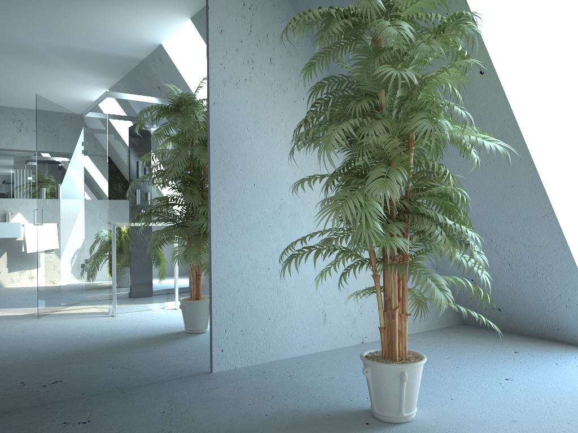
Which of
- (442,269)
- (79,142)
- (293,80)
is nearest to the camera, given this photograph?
(79,142)

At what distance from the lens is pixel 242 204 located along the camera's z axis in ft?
9.73

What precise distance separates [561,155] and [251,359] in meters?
2.15

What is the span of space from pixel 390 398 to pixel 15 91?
2.18m

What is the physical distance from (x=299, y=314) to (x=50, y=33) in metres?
2.08

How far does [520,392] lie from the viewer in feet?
8.07

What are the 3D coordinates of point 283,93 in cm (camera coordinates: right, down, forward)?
(-3, -77, 314)

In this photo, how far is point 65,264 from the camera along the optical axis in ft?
7.99

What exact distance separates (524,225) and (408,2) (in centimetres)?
160

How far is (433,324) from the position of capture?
3.89 metres

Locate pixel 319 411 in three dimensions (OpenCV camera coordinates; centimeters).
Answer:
(14, 87, 225)

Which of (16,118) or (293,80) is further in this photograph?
(293,80)

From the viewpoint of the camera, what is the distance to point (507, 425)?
6.76 ft

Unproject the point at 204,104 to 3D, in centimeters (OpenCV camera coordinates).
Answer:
(-48, -64, 286)

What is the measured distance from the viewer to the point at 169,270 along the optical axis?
2.72 m

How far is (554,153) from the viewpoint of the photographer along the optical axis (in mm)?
2812

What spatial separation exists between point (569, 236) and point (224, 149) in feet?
6.75

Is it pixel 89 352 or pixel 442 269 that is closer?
pixel 89 352

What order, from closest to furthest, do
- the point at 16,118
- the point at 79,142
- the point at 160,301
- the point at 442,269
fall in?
the point at 16,118 → the point at 79,142 → the point at 160,301 → the point at 442,269

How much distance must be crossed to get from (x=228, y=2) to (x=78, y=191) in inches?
55.3

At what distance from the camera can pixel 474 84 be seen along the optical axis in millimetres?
2644

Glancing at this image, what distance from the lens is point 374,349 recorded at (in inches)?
90.7

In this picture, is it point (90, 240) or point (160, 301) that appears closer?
point (90, 240)
